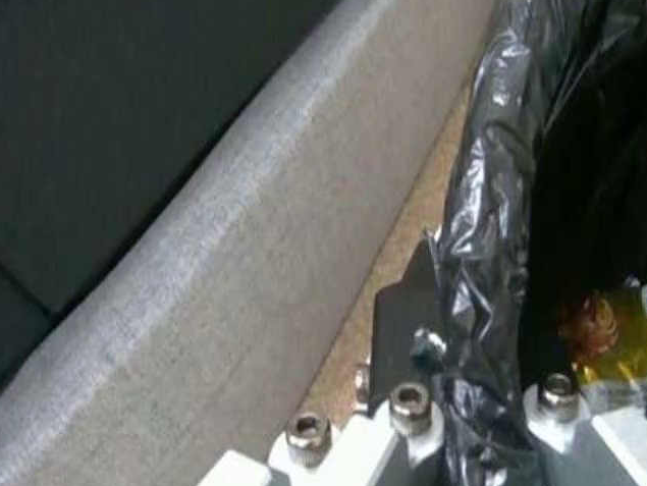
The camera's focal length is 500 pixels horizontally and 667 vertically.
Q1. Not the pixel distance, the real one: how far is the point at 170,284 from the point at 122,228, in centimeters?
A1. 3.7 centimeters

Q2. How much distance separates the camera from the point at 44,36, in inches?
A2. 10.0 inches

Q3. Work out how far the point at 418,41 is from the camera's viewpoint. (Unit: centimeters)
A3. 44.0 centimeters

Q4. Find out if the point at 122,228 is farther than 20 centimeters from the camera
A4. Yep

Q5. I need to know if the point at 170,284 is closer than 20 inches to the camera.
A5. Yep

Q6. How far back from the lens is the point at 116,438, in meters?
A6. 0.297 meters

